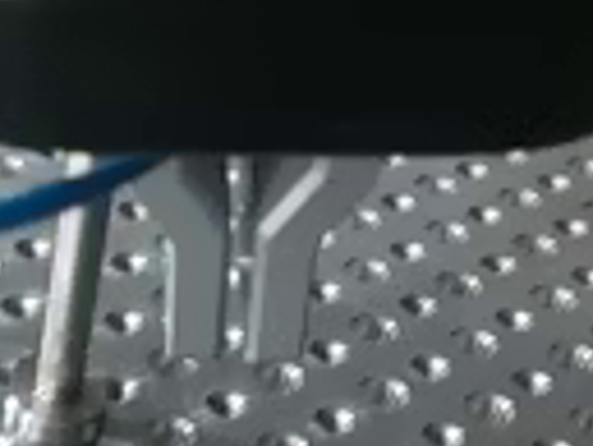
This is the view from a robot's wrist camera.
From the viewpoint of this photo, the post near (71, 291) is nine inches away.
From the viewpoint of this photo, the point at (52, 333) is nine inches away.
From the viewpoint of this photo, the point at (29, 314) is ten inches away.
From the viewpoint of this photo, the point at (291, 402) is ten inches away.
